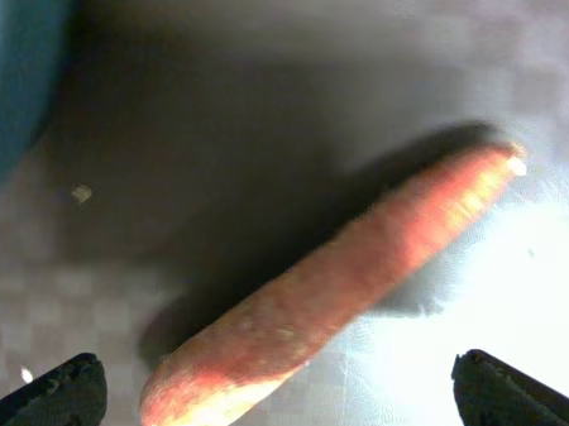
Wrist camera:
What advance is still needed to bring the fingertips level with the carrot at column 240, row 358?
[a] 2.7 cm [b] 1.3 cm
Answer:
b
